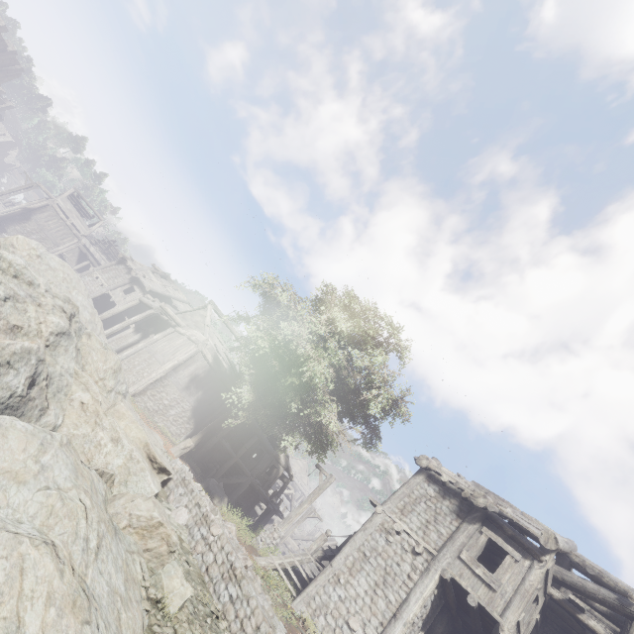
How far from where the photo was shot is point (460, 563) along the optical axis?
37.1 ft

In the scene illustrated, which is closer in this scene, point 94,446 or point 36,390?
point 36,390

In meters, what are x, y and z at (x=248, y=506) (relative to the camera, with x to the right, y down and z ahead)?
(-5.69, 15.69, 26.22)

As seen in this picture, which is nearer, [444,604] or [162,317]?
[444,604]

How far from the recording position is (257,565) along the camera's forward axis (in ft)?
38.4

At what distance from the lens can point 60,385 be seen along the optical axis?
7566mm

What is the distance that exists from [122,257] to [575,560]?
38348 mm

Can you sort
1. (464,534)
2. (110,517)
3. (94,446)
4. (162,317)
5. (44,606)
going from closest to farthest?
(44,606) < (110,517) < (94,446) < (464,534) < (162,317)

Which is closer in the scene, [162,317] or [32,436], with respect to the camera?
[32,436]

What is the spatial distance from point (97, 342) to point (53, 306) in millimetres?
2677

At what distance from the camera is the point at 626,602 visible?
10961 millimetres

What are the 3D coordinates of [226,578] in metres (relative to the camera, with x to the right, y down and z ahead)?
(-2.07, 5.95, 7.23)

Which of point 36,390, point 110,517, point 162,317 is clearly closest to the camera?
point 110,517

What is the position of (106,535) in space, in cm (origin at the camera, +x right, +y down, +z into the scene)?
(-315, 327, 475)

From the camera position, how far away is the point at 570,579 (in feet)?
38.9

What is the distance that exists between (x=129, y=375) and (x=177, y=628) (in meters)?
17.9

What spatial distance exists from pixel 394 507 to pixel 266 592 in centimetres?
587

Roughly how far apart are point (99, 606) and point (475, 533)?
12843mm

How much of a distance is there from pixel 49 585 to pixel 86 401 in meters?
5.48

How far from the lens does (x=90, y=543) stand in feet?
14.0

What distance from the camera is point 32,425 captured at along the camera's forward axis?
509 cm

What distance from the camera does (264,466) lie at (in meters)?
26.6

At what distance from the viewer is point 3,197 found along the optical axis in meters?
43.3
